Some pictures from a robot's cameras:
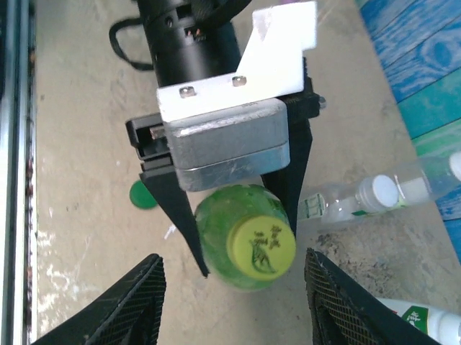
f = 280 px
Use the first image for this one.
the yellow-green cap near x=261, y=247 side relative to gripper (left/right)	Right
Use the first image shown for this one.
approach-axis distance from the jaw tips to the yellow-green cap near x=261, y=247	2.5 centimeters
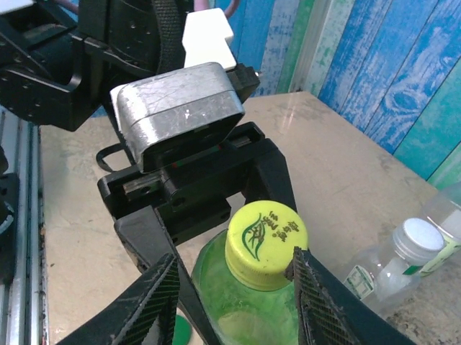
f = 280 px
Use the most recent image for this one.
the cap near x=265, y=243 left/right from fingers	1.0 centimeters right
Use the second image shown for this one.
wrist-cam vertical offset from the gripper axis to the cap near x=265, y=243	0.6 centimeters up
